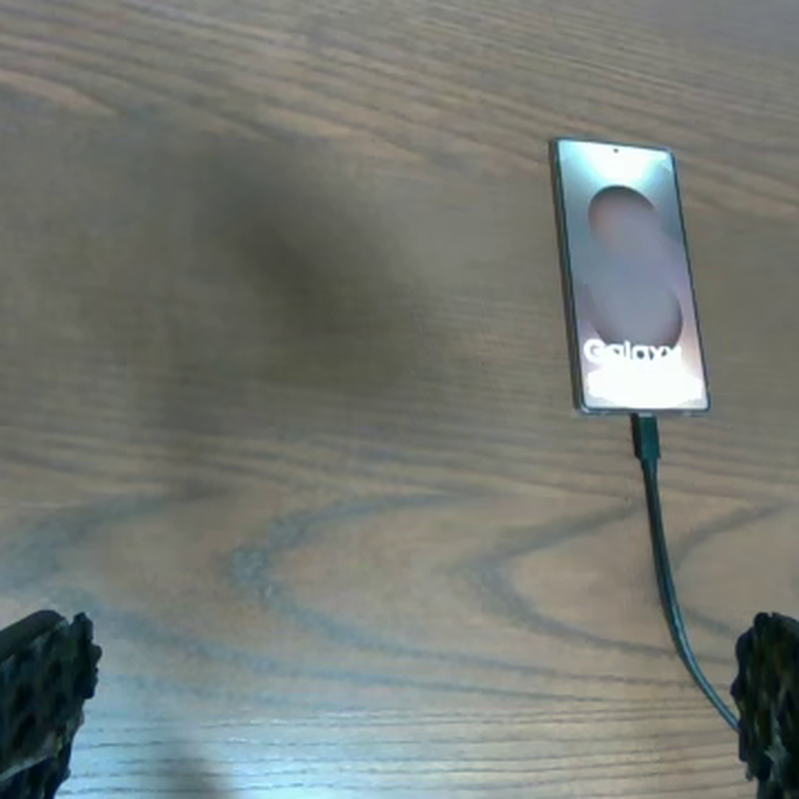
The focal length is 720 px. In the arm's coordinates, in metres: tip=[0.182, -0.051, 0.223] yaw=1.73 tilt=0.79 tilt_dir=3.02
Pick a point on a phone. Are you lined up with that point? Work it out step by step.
Phone: at (629, 298)
Going straight down, the gripper lands at: (264, 626)
Offset right in the picture ~ 0.189 m
Offset up in the picture ~ 0.178 m
Picture right, in the arm's axes = (cos(yaw), sin(yaw)) = (cos(1.73), sin(1.73)) = (-0.159, 0.987)
Picture up, in the arm's axes = (-sin(yaw), cos(yaw)) = (-0.987, -0.159)
Move = offset right * picture right + offset up * picture up = 0.189 * (-0.159, 0.987) + 0.178 * (-0.987, -0.159) = (-0.206, 0.158) m
Target = tip + move = (0.182, -0.051) + (-0.206, 0.158) = (-0.024, 0.107) m
Length of the move = sqrt((-0.206)**2 + 0.158**2) = 0.260 m
Lined up (within 0.02 m)? 0.260 >= 0.02, so no
